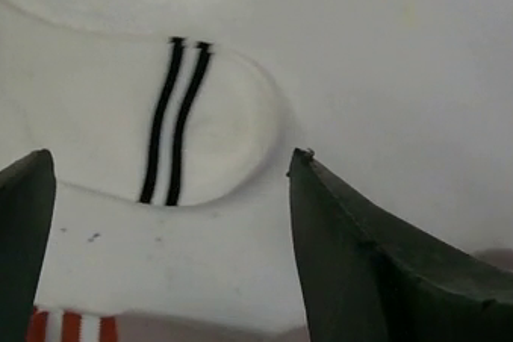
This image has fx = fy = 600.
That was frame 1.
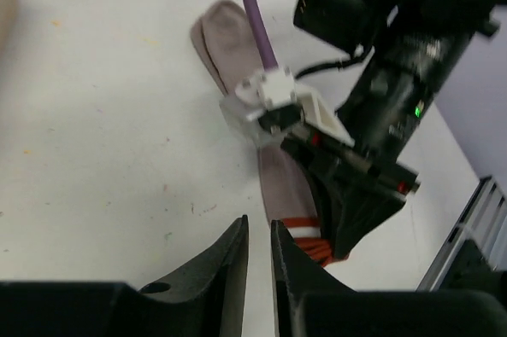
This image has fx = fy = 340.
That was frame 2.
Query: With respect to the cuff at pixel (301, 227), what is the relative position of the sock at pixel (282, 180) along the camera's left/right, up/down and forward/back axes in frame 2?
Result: Left by 1.7 centimetres, up by 4.5 centimetres, forward by 1.7 centimetres.
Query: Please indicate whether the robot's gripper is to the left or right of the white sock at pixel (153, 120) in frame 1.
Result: Right.
